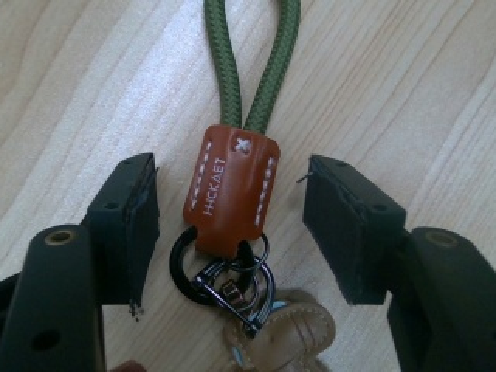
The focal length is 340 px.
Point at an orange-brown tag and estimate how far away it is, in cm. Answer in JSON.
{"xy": [225, 206], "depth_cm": 10.3}
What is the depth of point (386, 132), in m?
0.119
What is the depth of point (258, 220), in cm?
10.5
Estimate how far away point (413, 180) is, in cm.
11.9
